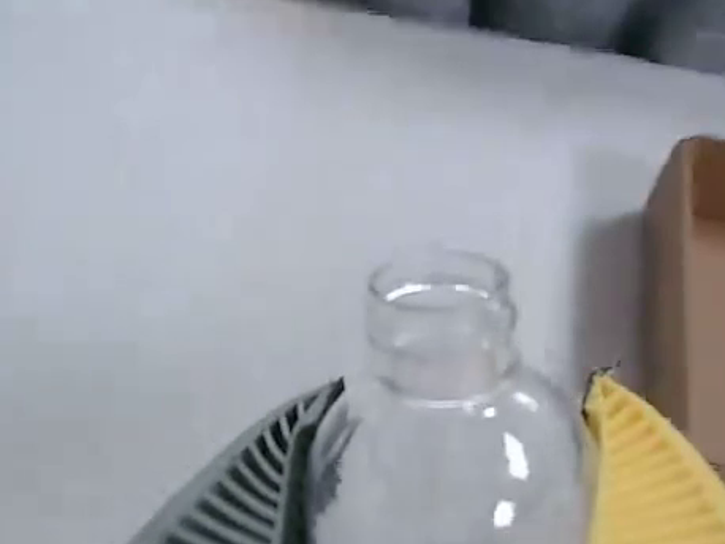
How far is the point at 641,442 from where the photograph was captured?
5.07 inches

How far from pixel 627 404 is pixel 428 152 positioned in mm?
246

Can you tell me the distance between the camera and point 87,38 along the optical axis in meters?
0.40

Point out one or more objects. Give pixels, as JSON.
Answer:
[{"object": "clear bottle", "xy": [444, 497]}]

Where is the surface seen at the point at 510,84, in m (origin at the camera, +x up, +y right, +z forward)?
(0.104, 0.082, 0.391)

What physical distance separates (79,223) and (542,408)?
274mm

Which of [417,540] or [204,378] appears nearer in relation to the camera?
[417,540]

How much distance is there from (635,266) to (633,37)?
16.0 cm

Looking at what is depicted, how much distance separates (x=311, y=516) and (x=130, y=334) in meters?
0.21

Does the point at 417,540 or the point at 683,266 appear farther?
the point at 683,266

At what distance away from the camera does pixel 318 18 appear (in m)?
0.41

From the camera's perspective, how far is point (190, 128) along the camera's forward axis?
1.223ft

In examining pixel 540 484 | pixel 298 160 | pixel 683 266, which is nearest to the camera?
pixel 540 484

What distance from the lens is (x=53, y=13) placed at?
40.6 cm

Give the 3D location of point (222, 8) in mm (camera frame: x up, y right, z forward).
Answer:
(149, -79, 413)

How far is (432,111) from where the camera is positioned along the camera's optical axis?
381 millimetres

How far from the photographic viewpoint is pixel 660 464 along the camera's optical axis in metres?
0.12

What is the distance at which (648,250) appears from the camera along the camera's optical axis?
0.34 m
